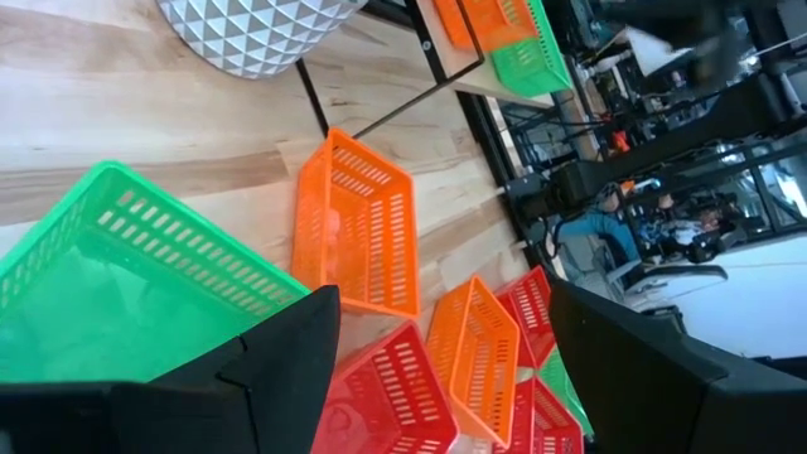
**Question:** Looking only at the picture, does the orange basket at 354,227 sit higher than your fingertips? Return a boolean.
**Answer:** True

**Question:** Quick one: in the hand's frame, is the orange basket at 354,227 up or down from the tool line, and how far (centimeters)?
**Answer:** 8.6 down

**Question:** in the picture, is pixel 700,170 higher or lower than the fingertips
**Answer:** Higher

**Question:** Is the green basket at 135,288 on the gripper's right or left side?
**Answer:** left

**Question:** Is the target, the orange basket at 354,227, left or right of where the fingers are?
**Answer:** left

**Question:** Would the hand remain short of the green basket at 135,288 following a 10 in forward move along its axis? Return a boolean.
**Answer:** False

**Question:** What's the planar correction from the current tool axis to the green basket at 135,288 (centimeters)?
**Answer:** 17.8 left, 6.3 down

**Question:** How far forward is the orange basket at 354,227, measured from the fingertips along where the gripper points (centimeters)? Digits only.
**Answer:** 30.5

